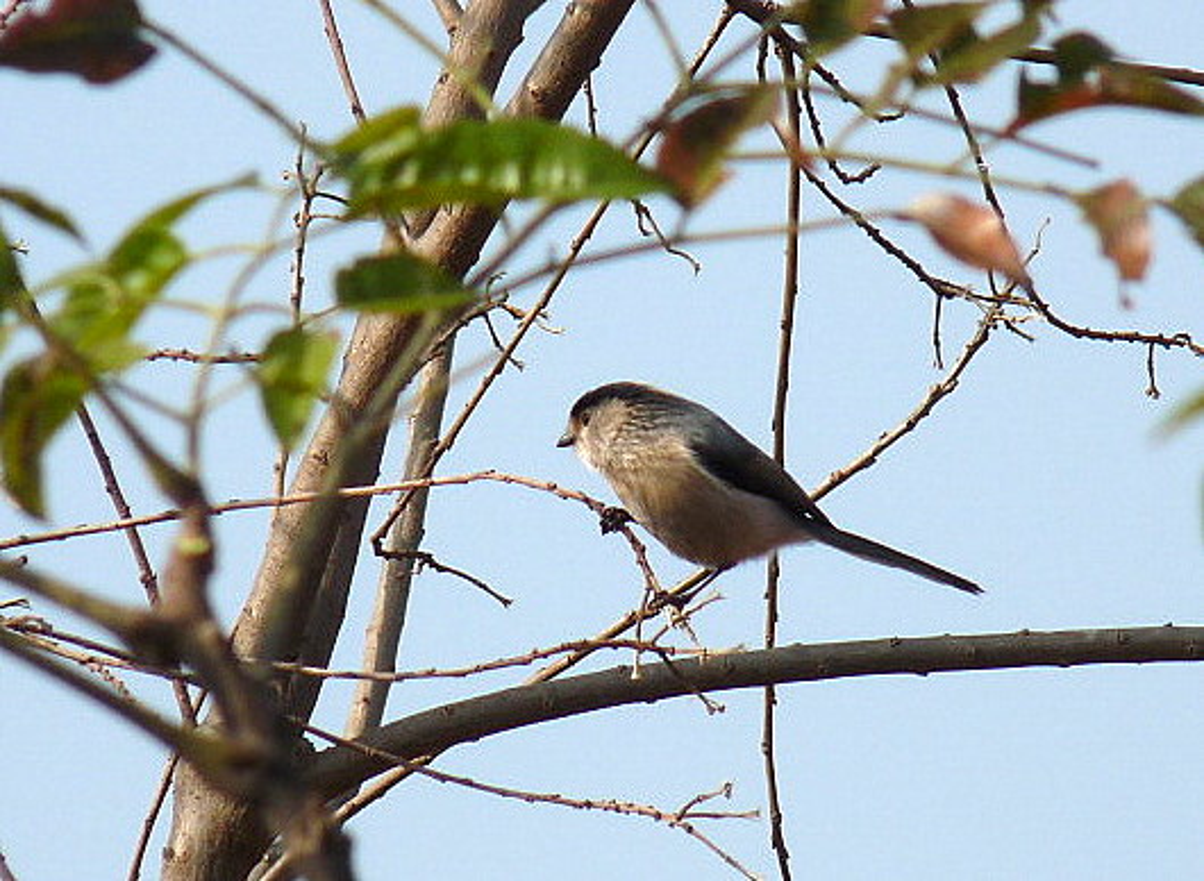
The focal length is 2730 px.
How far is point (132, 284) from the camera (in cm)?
62.8
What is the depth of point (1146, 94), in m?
0.635
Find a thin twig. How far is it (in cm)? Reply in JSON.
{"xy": [496, 664], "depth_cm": 91.5}
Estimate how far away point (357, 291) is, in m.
0.626
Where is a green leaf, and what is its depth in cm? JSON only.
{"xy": [480, 164], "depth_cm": 61.6}
